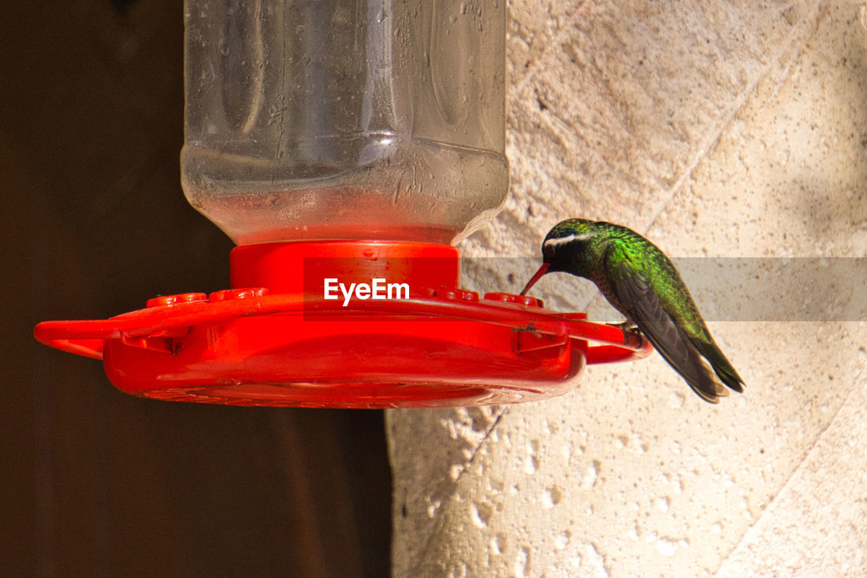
(1) What's the real length of the red feeder lid, longest dimension?
Solution: Roughly 17.2 cm
(2) Distance, the hummingbird seen at <643, 297> to the red feeder lid seen at <346, 337>?
Solution: Roughly 16.5 cm
(3) The hummingbird seen at <643, 297> width?
Solution: Roughly 3.1 cm
(4) Which is farther from the spot the photo was taken from, the red feeder lid or the hummingbird seen at <643, 297>?
Solution: The hummingbird
